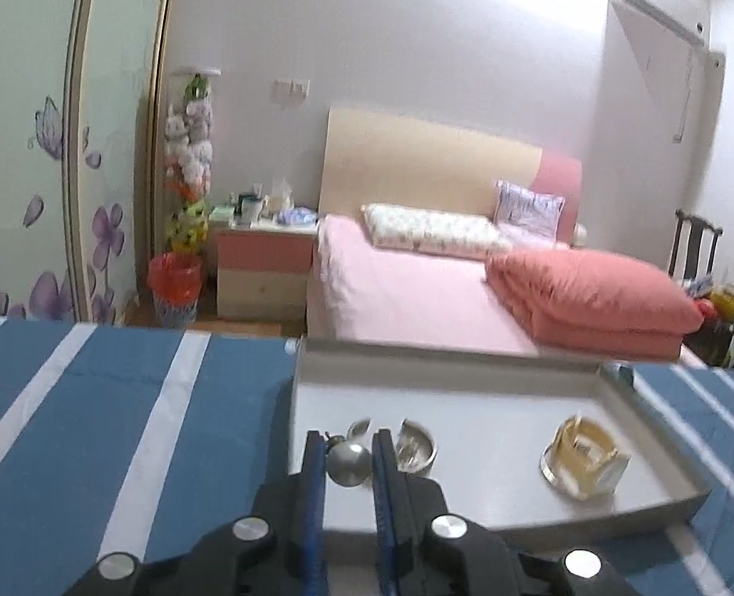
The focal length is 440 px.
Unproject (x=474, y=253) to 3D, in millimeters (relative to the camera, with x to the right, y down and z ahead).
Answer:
(480, -204, 1910)

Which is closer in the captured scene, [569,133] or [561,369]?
[561,369]

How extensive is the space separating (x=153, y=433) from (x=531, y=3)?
2705 mm

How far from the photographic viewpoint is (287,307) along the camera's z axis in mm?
2049

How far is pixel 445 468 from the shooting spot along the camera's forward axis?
300 millimetres

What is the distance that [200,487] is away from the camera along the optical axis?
24.7 centimetres

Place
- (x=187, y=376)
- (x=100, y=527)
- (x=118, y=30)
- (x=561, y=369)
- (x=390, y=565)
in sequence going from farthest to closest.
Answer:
(x=118, y=30)
(x=561, y=369)
(x=187, y=376)
(x=100, y=527)
(x=390, y=565)

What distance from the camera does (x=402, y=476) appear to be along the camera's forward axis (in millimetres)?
94

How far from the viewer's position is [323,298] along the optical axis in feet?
4.969

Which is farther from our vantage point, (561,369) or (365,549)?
(561,369)

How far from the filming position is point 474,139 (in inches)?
85.71

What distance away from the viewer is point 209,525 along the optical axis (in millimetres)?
222

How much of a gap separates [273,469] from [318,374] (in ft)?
0.387

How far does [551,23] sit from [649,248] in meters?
1.660

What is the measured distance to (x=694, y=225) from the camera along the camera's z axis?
2.128m

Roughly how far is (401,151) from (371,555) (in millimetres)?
2134

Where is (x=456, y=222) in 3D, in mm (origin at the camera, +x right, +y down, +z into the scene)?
(437, -373, 2096)

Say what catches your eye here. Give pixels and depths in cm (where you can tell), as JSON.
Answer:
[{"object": "grey tray", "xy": [501, 517]}, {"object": "silver cuff bangle", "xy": [414, 442]}, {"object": "gold watch", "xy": [583, 466], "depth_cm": 27.7}, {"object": "silver ball pendant", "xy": [347, 466], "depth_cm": 11.3}]
